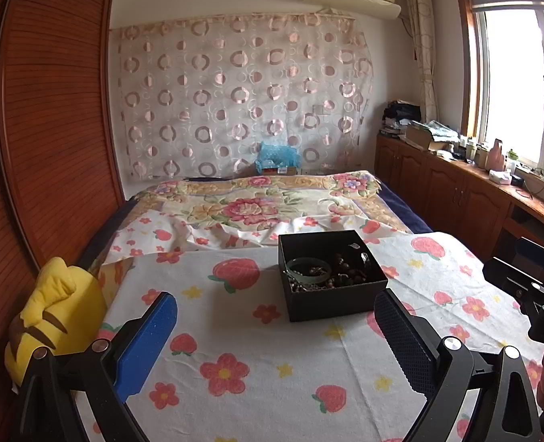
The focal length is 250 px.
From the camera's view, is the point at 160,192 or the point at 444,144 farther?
the point at 444,144

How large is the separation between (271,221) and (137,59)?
185.5 cm

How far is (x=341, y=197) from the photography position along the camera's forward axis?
4.319 ft

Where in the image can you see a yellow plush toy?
[56,312]

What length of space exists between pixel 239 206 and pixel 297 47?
1.509 meters

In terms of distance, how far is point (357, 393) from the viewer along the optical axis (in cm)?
20.4

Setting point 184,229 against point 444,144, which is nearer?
point 184,229

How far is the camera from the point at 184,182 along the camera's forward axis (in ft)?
4.710

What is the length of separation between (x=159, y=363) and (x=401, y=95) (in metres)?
2.616

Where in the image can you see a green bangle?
(309, 269)

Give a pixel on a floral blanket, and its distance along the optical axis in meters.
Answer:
(261, 203), 1.254 meters

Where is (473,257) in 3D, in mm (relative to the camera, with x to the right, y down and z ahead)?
(422, 76, 388)

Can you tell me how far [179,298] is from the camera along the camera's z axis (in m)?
0.335

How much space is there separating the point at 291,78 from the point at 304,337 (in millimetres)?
2063

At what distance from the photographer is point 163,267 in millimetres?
394

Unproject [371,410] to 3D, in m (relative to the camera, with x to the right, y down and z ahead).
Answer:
(0.101, 0.194, 0.182)

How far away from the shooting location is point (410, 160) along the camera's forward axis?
5.627ft

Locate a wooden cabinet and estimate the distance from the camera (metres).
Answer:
(477,191), 1.068 metres

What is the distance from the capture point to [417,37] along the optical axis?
1.447 meters

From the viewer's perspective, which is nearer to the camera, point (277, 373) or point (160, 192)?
point (277, 373)

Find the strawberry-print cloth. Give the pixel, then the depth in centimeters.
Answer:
(261, 352), 26.0 centimeters

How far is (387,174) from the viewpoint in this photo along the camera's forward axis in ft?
6.809

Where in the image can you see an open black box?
(331, 275)
